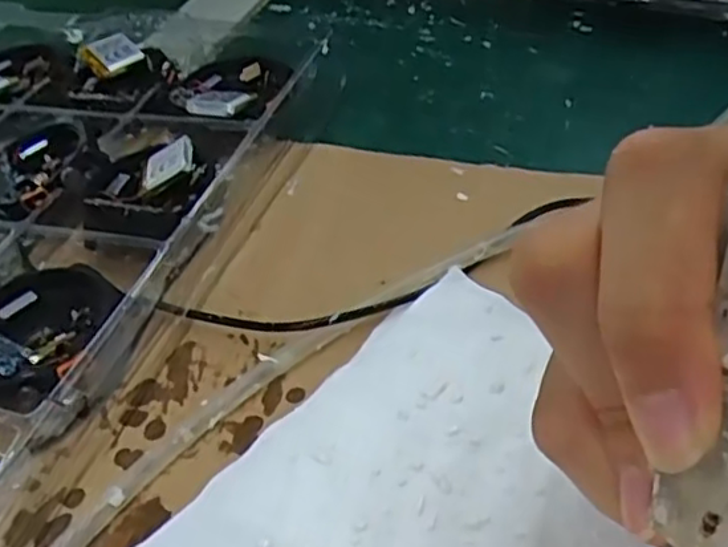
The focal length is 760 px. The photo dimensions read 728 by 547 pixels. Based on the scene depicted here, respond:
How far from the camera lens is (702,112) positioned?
339mm

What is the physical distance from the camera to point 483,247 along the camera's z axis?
0.26 metres

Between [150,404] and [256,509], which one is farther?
[150,404]

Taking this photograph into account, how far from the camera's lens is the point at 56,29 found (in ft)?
1.30

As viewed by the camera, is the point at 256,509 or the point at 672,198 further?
the point at 256,509

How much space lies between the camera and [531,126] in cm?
33.0

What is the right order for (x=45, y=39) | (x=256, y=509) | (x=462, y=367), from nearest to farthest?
(x=256, y=509) → (x=462, y=367) → (x=45, y=39)

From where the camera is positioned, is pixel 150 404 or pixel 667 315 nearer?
pixel 667 315

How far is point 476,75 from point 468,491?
8.92 inches

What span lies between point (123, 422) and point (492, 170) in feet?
0.55

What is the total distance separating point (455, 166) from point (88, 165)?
14.2 cm

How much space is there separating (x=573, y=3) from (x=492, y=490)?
0.28m

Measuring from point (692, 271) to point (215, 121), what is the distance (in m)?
0.23

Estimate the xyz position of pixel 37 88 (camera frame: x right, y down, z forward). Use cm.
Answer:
(-14.9, -8.4, 35.3)

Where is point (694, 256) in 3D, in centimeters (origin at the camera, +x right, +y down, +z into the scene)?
(4.5, -0.2, 10.2)

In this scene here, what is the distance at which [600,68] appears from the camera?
1.193 feet

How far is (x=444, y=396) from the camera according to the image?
221 mm

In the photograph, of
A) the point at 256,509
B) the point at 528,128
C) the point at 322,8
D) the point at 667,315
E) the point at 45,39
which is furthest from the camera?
the point at 322,8

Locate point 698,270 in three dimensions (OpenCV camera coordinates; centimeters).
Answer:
(4.5, 0.0, 10.2)

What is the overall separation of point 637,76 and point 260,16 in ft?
0.68

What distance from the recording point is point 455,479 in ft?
0.66

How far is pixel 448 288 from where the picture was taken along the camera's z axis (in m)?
0.25

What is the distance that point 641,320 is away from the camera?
0.333 ft
